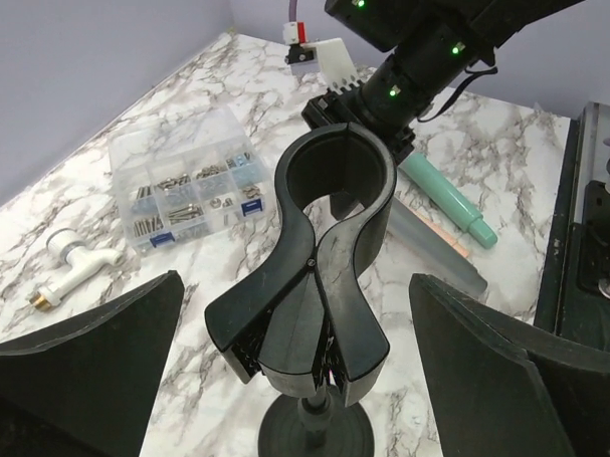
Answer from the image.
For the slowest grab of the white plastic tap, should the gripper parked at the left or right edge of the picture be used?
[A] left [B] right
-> [B]
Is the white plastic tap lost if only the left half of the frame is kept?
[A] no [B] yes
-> [A]
